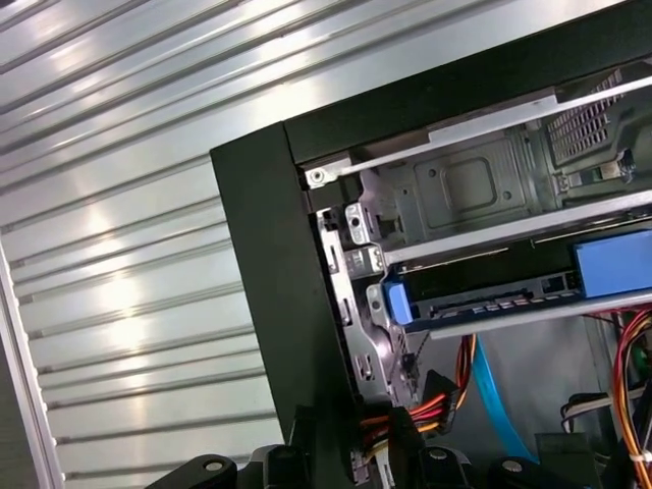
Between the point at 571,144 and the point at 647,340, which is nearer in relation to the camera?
the point at 571,144

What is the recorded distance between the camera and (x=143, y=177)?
381 mm

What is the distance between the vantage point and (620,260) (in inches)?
5.74

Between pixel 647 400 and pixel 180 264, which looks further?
pixel 180 264

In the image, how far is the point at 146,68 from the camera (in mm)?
370

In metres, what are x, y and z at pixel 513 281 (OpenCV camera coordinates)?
(0.075, 0.013, 0.160)

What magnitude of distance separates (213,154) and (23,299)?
1.297ft

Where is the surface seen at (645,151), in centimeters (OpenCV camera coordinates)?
(13.0, -4.0, 16.2)

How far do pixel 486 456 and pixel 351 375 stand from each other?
0.728 ft

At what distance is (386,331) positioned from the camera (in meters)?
0.19

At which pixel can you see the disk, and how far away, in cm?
(480,303), 16.5 cm

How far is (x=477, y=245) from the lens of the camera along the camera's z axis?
0.16 m

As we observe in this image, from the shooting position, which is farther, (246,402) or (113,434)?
(113,434)

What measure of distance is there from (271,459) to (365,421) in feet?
0.21

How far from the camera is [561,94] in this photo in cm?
13.8

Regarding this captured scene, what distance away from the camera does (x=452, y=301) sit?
6.60 inches

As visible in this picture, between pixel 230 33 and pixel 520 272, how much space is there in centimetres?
31.3

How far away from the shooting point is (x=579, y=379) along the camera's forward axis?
0.970 ft
